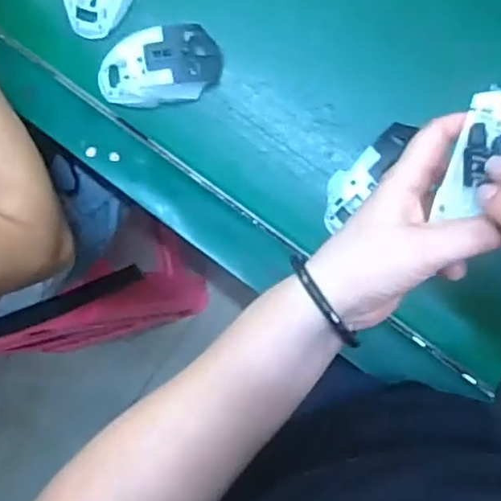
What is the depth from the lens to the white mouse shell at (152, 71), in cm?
56.6
